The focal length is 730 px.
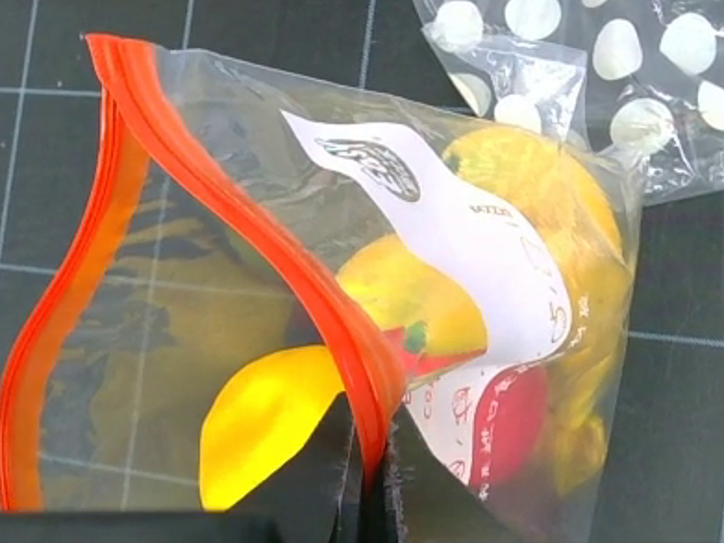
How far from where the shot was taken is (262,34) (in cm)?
42.2

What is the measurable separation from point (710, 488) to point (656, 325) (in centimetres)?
8.3

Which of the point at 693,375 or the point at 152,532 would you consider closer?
the point at 152,532

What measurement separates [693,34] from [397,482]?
1.094ft

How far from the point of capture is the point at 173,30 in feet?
1.429

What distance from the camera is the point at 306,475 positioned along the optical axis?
98 millimetres

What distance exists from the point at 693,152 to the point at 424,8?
0.159 meters

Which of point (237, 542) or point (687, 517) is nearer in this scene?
point (237, 542)

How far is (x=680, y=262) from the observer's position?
35.5cm

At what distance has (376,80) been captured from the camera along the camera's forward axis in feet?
1.322

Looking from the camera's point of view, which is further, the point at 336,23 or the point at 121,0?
the point at 121,0

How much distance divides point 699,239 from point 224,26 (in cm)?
28.4

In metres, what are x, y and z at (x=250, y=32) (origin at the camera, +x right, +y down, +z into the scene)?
(-0.063, -0.135, 0.424)

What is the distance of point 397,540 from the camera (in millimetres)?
77

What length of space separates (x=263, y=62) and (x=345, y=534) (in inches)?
14.76

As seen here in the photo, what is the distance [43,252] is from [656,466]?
14.31 inches

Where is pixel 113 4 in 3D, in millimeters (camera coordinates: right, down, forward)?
(-148, -159, 447)

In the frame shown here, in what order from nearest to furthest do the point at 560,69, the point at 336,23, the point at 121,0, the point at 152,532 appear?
the point at 152,532
the point at 560,69
the point at 336,23
the point at 121,0

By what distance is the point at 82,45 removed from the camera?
0.448 meters

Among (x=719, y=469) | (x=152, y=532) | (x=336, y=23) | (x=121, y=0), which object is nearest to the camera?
(x=152, y=532)

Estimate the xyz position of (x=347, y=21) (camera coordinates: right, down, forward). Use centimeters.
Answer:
(-0.8, -13.8, 41.1)

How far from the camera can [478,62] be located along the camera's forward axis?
384mm

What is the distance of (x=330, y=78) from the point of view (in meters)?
0.410
